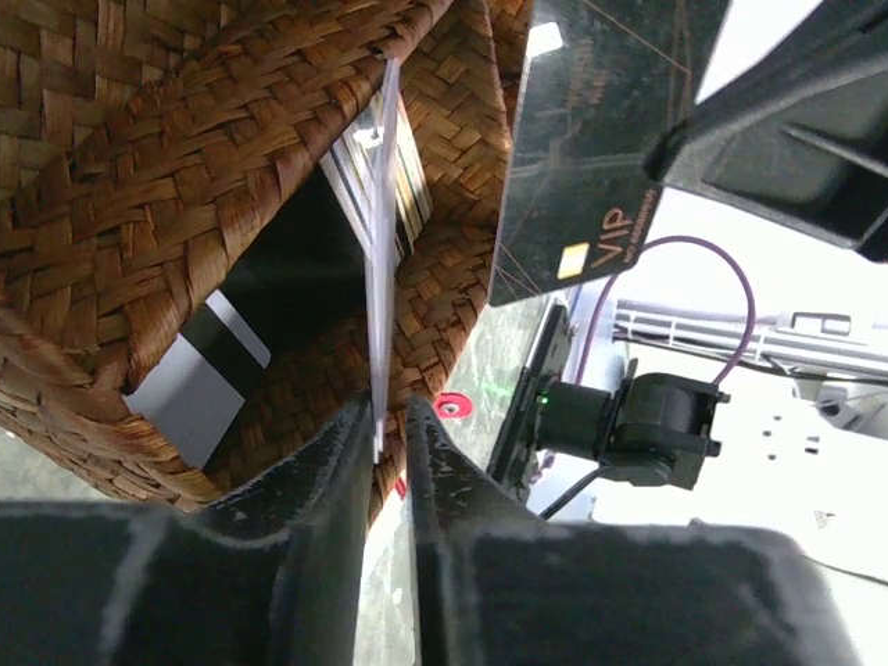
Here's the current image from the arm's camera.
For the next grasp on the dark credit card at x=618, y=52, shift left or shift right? right
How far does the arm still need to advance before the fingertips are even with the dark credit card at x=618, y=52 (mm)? 57 millimetres
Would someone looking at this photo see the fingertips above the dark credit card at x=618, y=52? no
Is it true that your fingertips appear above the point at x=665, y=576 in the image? yes
